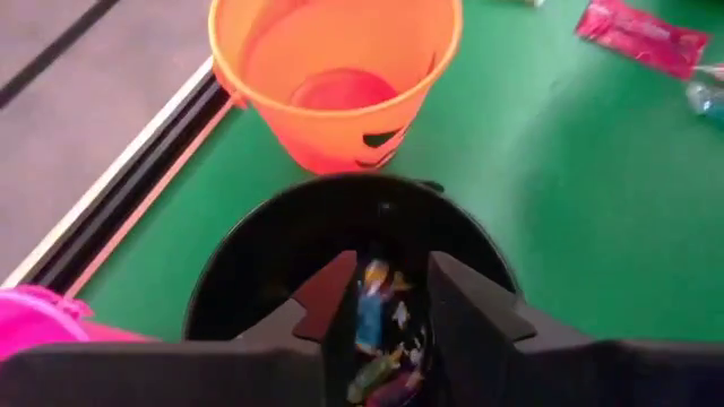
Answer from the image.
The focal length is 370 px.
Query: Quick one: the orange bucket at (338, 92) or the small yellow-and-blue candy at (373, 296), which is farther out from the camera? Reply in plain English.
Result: Measured from the camera, the farther of the small yellow-and-blue candy at (373, 296) and the orange bucket at (338, 92) is the orange bucket.
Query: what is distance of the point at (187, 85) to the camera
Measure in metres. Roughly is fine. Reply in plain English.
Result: The depth of the point at (187, 85) is 0.32m.
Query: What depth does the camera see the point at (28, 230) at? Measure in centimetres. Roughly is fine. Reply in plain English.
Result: Relative to the camera, the point at (28, 230) sits at a depth of 117cm.
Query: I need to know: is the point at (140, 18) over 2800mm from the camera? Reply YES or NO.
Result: NO
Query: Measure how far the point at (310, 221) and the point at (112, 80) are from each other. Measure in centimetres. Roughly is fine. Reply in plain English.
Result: The direct distance between the point at (310, 221) and the point at (112, 80) works out to 157cm.
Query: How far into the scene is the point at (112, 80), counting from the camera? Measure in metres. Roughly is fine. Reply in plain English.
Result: Relative to the camera, the point at (112, 80) sits at a depth of 1.37m.
